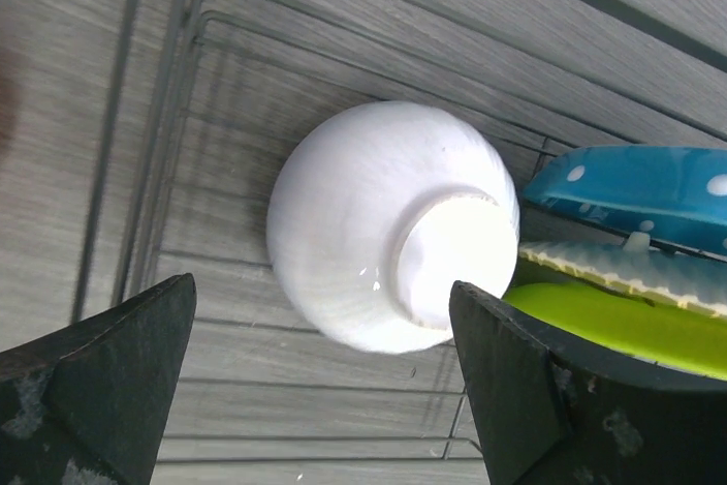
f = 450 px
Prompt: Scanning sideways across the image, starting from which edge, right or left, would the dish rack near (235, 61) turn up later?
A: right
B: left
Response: A

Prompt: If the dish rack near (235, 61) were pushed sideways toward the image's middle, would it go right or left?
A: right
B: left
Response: A

